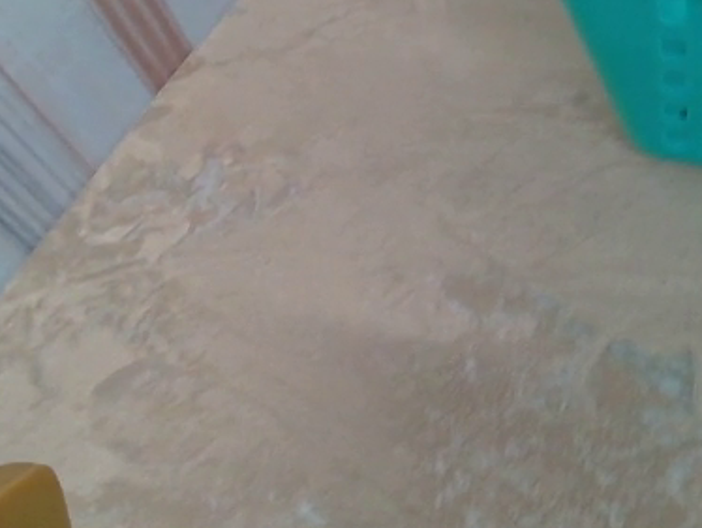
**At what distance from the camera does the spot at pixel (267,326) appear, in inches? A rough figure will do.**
9in

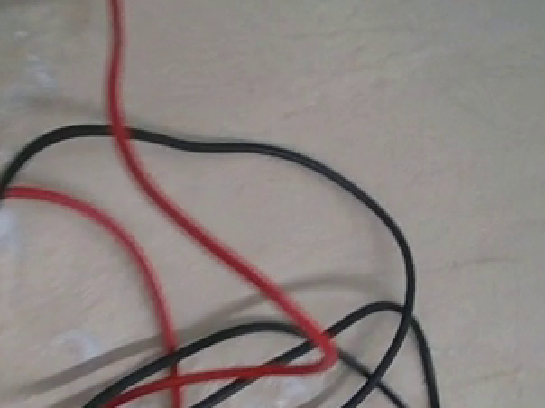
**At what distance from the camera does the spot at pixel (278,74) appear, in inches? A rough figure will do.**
9in

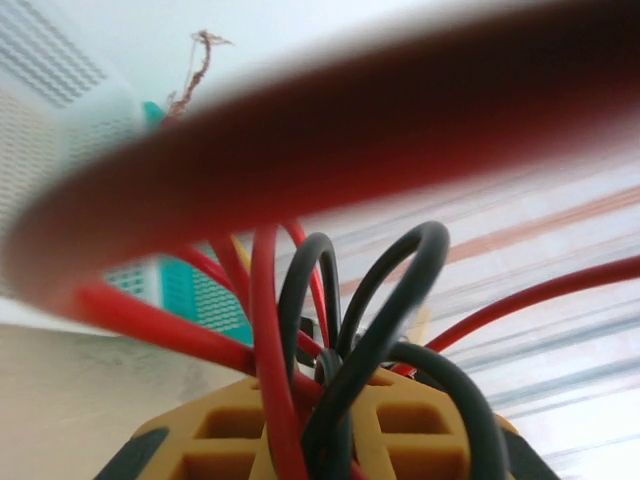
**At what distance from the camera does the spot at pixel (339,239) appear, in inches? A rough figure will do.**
36in

